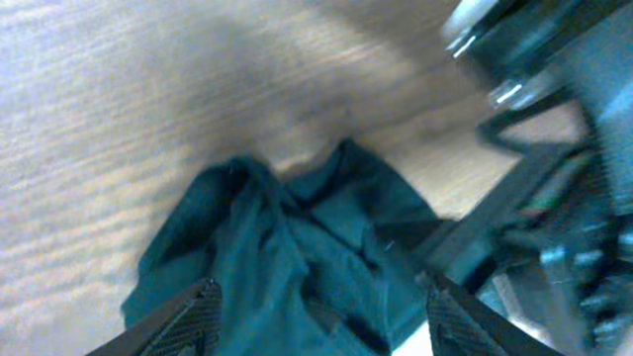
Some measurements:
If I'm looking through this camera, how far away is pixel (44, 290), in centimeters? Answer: The depth is 20.1 cm.
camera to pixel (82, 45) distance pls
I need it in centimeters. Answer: Roughly 21.8 cm from the viewpoint.
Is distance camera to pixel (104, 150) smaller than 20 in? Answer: Yes
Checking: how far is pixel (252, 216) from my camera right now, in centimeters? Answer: The depth is 21.8 cm.
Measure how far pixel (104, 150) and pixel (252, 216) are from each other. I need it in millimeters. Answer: approx 108 mm
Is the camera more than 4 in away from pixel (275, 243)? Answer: Yes
